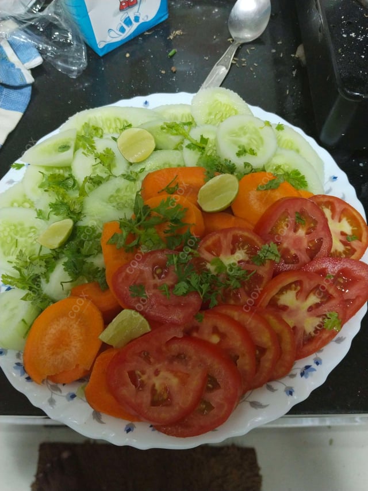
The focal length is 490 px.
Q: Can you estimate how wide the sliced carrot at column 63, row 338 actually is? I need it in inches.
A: about 1.8 in
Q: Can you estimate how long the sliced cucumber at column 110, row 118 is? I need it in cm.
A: about 7.8 cm
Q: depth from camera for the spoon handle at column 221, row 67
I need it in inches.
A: about 19.8 in
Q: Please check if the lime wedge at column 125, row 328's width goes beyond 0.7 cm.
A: yes
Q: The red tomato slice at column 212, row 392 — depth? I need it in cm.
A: about 29.6 cm
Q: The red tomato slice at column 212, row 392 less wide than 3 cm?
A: no
